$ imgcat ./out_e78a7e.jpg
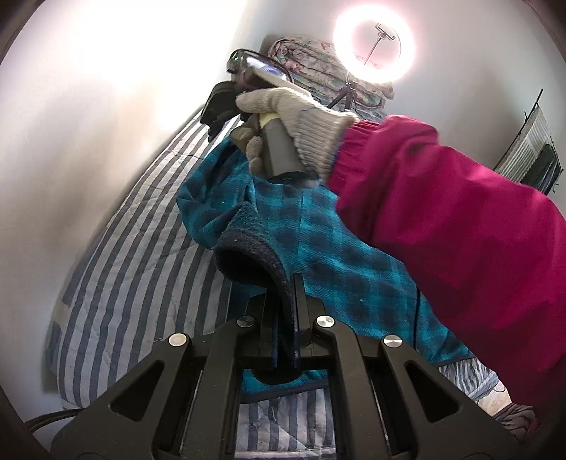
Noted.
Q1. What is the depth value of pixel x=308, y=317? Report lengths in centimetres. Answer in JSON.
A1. {"value_cm": 8.1}

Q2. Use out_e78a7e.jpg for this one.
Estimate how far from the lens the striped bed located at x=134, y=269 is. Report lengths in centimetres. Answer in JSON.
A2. {"value_cm": 22.5}

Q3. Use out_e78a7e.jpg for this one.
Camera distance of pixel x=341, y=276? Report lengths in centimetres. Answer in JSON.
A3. {"value_cm": 29.3}

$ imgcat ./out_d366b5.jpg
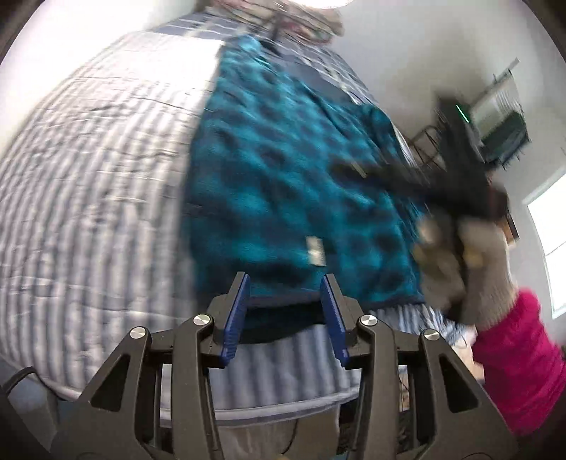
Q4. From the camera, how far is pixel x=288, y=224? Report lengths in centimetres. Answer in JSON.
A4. {"value_cm": 23.9}

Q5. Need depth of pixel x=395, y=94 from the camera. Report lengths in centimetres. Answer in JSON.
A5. {"value_cm": 157.5}

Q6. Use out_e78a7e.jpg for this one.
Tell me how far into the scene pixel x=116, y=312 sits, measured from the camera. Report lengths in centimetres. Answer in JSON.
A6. {"value_cm": 18.3}

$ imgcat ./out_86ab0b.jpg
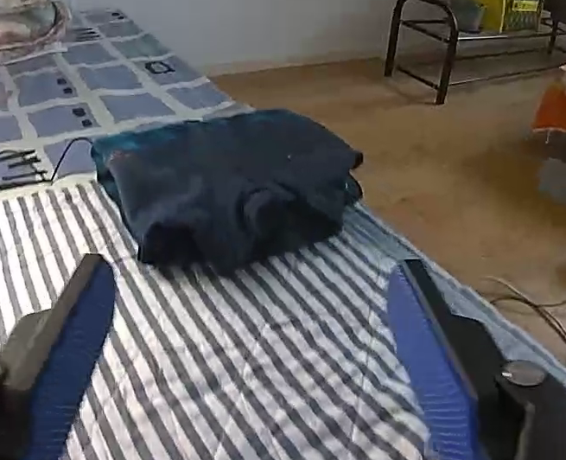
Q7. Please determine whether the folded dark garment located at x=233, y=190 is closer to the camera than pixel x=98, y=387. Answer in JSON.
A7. {"value": false}

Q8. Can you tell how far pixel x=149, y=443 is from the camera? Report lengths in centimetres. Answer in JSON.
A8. {"value_cm": 41.6}

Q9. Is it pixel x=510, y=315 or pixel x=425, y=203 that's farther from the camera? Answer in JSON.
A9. {"value": "pixel x=425, y=203"}

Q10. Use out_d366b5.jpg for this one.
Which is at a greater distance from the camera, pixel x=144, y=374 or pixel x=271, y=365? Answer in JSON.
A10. {"value": "pixel x=271, y=365"}

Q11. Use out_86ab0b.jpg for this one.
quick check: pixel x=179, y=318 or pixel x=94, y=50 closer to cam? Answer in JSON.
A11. {"value": "pixel x=179, y=318"}

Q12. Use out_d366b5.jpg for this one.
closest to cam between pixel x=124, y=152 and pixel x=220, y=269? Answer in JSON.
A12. {"value": "pixel x=220, y=269"}

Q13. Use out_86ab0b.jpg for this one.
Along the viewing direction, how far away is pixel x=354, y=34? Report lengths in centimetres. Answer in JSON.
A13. {"value_cm": 222.2}

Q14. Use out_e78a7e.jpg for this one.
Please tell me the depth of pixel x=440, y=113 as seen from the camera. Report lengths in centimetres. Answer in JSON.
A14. {"value_cm": 140.6}

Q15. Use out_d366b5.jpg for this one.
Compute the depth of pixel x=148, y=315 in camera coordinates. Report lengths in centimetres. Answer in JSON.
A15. {"value_cm": 16.3}

